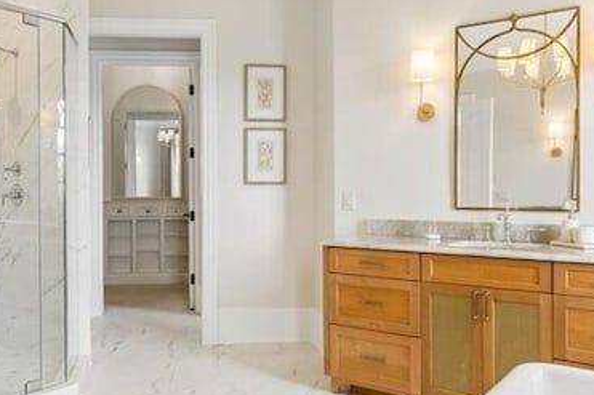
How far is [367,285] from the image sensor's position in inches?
122

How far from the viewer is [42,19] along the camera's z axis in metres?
3.23

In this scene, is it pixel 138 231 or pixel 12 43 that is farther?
pixel 138 231

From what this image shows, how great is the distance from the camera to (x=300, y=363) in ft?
12.1

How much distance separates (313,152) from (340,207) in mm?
661

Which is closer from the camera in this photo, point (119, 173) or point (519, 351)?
point (519, 351)

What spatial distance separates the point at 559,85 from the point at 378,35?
1.09 m

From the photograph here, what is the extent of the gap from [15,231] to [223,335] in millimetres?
1697

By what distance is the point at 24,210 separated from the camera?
3406 mm

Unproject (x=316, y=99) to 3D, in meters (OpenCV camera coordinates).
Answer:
(0.13, -0.73, 4.16)

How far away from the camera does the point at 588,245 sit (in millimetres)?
2745

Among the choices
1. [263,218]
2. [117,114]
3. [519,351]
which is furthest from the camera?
[117,114]

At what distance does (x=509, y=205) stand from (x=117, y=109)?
4.78 metres

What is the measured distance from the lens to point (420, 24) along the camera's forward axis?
11.5ft

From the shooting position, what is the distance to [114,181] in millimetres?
6453

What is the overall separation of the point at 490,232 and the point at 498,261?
0.55m

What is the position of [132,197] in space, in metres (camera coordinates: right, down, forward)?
(-2.03, 0.00, 6.50)

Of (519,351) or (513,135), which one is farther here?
(513,135)

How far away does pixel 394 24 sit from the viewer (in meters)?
3.57

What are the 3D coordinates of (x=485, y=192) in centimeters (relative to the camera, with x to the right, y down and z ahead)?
(105, -2, 330)

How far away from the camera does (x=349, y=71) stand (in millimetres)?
3680

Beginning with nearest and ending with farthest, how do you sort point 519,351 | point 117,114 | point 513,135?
point 519,351
point 513,135
point 117,114

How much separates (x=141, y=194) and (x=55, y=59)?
3397 mm
